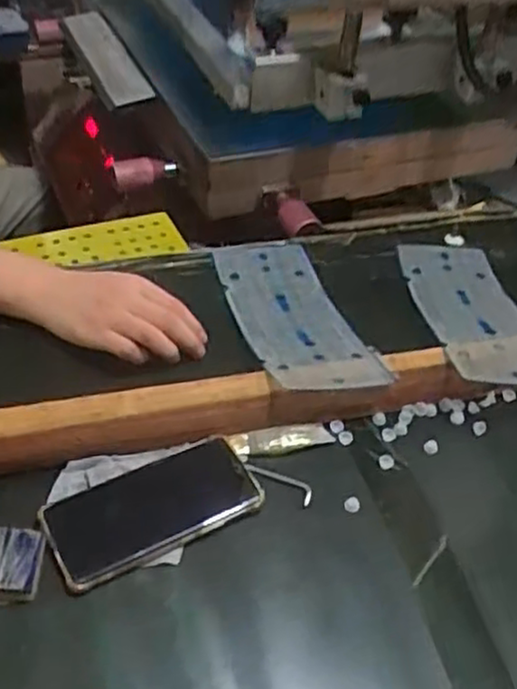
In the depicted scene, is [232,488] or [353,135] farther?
[353,135]

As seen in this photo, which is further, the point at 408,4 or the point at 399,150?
the point at 399,150

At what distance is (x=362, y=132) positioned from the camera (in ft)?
2.868

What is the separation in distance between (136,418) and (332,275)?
299 mm

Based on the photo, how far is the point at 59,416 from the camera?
57.0 cm

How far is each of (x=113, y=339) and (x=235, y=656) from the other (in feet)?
0.950

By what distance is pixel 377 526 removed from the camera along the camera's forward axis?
56.8 cm

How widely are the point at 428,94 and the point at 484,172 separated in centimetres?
23.6

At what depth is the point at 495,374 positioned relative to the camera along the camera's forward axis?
641mm

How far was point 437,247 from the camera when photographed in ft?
2.715

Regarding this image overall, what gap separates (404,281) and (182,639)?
0.447m

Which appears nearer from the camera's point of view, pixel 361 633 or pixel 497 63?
pixel 361 633

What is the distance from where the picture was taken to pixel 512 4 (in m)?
0.787

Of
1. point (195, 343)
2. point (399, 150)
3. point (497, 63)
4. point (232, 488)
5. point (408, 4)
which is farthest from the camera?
point (399, 150)

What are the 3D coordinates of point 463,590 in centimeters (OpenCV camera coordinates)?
(15.2, 18.2, 53.0)

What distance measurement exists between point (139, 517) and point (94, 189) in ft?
2.907

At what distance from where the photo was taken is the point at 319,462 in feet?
1.979

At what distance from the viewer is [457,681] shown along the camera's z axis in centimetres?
48.3

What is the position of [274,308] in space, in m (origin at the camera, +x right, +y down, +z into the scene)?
(0.016, -0.037, 0.742)

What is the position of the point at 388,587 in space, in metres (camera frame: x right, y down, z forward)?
(0.096, 0.180, 0.528)

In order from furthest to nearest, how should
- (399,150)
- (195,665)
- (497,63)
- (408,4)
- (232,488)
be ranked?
(399,150) > (497,63) > (408,4) > (232,488) > (195,665)

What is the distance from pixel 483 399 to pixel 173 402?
0.928 feet

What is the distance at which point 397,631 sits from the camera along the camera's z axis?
19.87 inches
